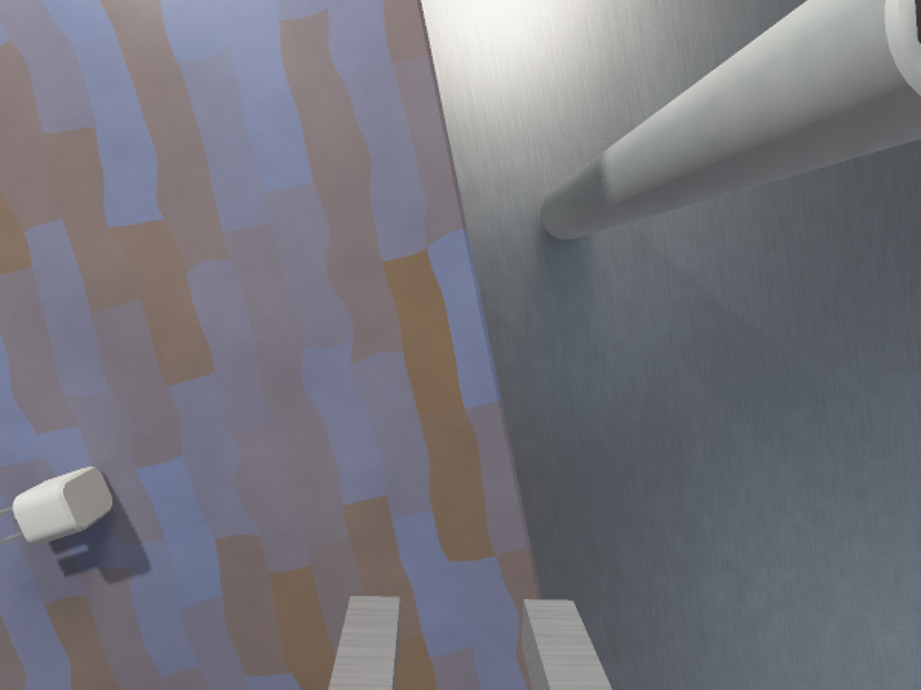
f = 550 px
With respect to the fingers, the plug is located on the left.
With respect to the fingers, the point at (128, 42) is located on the left.
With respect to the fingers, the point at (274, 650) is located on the left.
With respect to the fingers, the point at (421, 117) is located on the left.
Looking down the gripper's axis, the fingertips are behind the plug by 11 centimetres.
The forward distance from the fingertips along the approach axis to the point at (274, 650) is 14 centimetres.
